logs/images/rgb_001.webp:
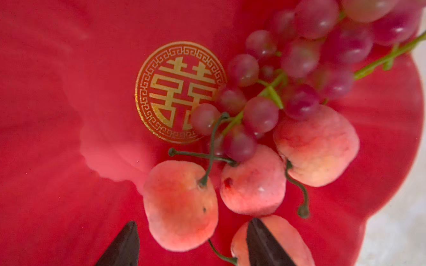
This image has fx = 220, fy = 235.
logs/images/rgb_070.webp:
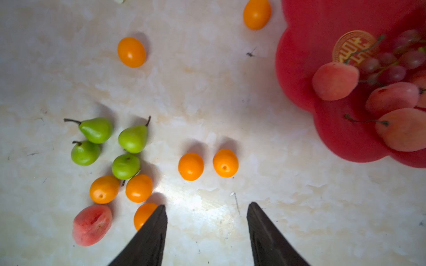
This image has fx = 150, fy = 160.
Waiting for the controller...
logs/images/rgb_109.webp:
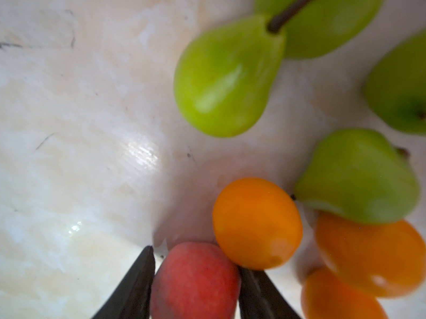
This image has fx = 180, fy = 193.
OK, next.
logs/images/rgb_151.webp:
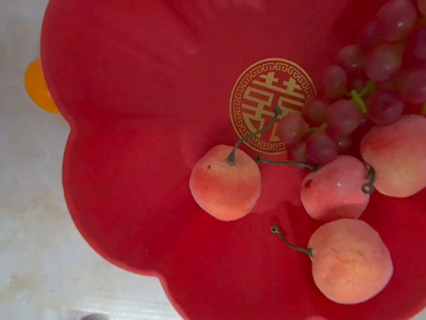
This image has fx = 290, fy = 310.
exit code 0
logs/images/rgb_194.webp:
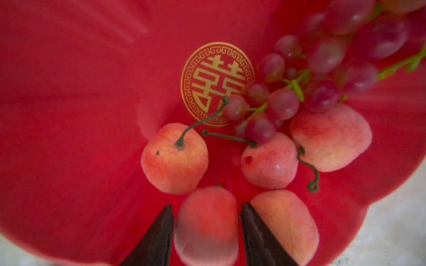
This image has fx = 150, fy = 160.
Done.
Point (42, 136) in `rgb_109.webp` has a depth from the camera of 75 mm.
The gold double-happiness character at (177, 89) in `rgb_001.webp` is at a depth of 129 mm.
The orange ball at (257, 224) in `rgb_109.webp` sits 62 mm from the camera.
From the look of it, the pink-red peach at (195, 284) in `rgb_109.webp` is 72 mm from the camera.
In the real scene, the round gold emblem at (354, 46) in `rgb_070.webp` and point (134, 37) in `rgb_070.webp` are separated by 292 mm, point to point.
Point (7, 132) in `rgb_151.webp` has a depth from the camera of 206 mm.
